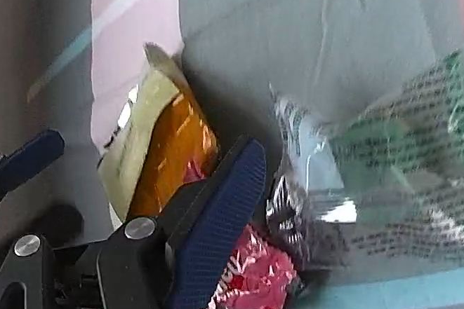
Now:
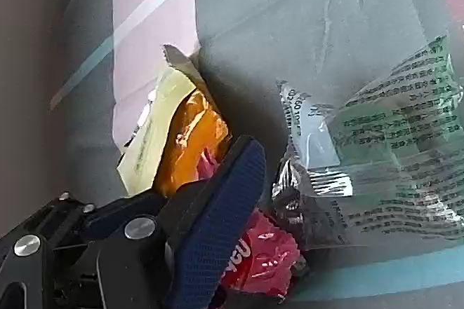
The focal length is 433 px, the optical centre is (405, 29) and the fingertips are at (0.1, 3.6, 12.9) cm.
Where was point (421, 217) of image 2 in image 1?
[430, 242]
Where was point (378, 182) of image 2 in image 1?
[385, 206]
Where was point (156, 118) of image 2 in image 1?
[138, 123]
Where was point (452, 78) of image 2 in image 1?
out of view
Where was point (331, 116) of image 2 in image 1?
[334, 135]
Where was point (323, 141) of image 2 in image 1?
[325, 162]
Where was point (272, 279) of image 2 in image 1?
[265, 297]
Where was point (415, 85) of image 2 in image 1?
[429, 105]
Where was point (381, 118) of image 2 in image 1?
[391, 141]
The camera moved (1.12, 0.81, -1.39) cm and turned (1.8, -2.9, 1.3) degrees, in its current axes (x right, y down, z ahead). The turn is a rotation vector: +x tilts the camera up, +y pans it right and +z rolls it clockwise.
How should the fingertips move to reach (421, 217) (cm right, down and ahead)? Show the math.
In image 1: (430, 242)
Lens distortion: too large to triangulate
Depth by eye ≈ 14.5 cm
Right of the camera ≈ 0.6 cm
Down from the camera ≈ 6.8 cm
Offset = (right, down, depth) − fingertips = (0.6, 6.8, 14.5) − (0.1, 3.6, 12.9) = (0.5, 3.2, 1.6) cm
If I closed now, would that point be between the fingertips? no
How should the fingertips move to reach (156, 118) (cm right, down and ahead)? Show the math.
In image 1: (138, 123)
Lens distortion: too large to triangulate
Depth by eye ≈ 21.8 cm
Right of the camera ≈ -14.5 cm
Down from the camera ≈ 5.2 cm
Offset = (right, down, depth) − fingertips = (-14.5, 5.2, 21.8) − (0.1, 3.6, 12.9) = (-14.6, 1.6, 8.9) cm
If I closed now, would that point be between the fingertips? no
